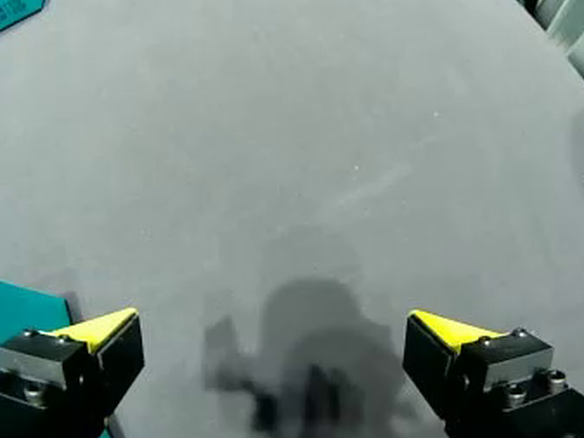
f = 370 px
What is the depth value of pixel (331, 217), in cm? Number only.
27.2

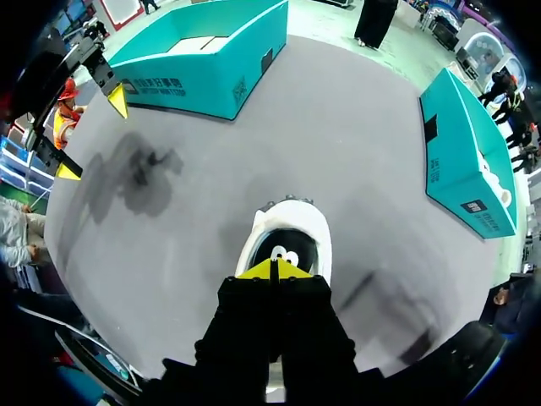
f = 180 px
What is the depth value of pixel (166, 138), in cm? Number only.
28.1

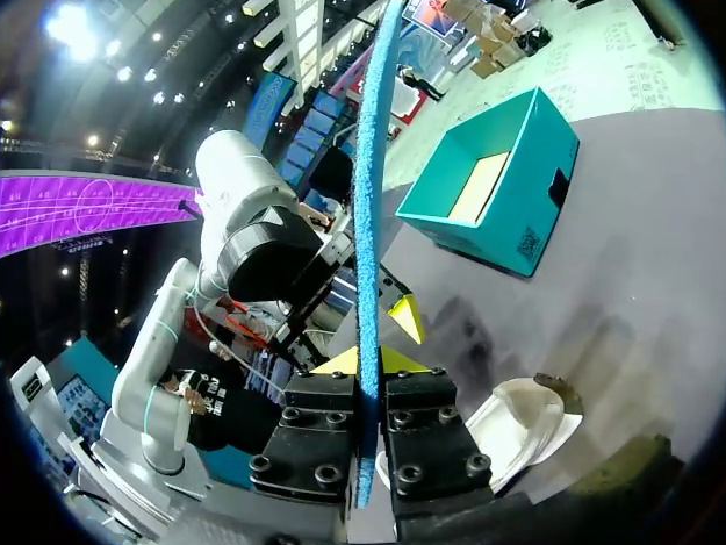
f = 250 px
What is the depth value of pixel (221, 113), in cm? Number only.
521.9

